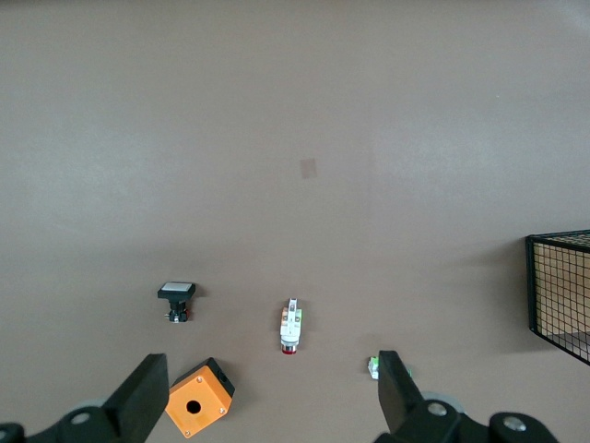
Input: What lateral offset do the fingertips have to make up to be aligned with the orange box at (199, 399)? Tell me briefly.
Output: 135 millimetres left, roughly.
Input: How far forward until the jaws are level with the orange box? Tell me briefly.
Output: Roughly 341 millimetres ahead of the tips.
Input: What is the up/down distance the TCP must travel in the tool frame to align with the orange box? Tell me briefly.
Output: Around 225 millimetres down, I think.
